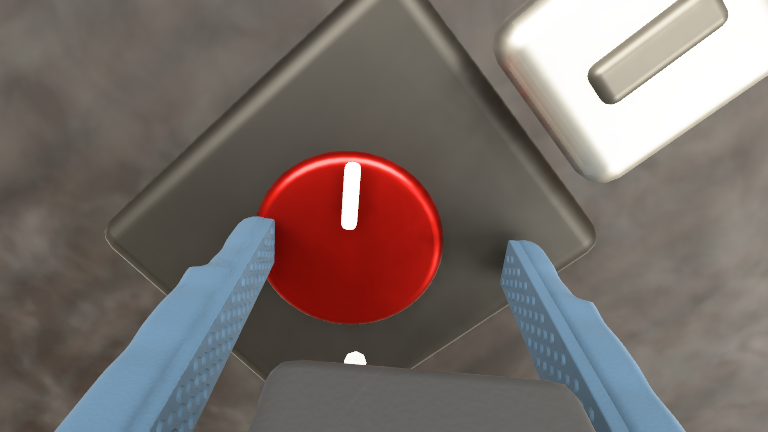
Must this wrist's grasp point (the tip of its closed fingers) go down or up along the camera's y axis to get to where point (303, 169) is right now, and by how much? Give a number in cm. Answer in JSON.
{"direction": "up", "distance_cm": 2.7}

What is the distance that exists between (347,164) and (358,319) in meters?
0.060

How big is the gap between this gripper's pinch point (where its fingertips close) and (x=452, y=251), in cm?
2.2

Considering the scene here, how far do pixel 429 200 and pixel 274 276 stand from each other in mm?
60

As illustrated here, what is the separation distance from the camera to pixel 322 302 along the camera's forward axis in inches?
6.93

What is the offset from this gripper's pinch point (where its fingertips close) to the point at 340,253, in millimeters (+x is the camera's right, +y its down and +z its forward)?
(-17, 1, 1)

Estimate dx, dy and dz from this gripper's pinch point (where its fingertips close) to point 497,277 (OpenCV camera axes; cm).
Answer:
(3.9, 1.0, 0.8)

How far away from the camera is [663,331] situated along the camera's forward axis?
1.127ft

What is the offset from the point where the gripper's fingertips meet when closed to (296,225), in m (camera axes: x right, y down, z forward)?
(-0.031, -0.009, -0.003)

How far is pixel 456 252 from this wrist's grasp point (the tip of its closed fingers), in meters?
0.024

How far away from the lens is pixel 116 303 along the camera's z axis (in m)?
0.339

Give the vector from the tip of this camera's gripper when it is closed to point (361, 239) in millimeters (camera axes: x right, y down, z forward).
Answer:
(-10, -4, -1)

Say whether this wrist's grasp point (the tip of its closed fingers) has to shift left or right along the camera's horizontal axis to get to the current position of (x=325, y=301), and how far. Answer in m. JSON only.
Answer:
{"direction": "left", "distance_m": 0.023}

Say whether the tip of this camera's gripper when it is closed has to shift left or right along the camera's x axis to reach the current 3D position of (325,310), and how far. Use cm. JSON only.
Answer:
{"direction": "left", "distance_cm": 2.3}

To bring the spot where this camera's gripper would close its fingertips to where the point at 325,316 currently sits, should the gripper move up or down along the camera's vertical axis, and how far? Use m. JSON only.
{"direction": "down", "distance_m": 0.024}

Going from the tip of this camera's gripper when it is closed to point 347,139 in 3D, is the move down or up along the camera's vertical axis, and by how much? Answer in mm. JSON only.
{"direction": "up", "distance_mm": 37}

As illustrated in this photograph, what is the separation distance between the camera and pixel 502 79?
11.08 inches

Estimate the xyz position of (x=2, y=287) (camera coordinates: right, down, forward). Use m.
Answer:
(-0.260, 0.049, 0.335)

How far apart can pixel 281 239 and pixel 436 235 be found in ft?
0.173

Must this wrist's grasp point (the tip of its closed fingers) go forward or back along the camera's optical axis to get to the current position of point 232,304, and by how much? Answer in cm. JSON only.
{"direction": "back", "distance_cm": 4.7}
